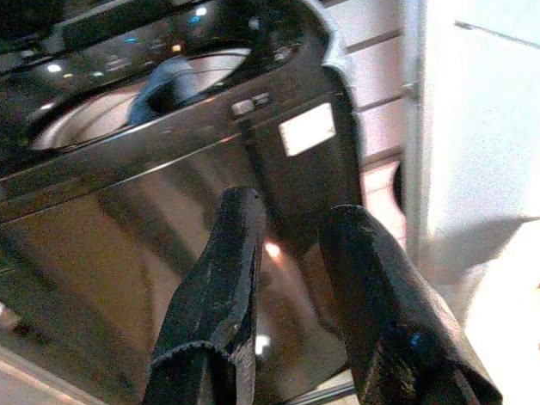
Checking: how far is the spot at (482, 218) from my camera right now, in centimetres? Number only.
39.7
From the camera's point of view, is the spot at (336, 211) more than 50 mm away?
yes
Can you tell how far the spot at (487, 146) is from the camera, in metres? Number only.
0.338
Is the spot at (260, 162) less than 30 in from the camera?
yes
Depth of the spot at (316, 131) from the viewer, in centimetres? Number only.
42.7
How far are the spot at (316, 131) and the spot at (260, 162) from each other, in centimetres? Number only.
8.0
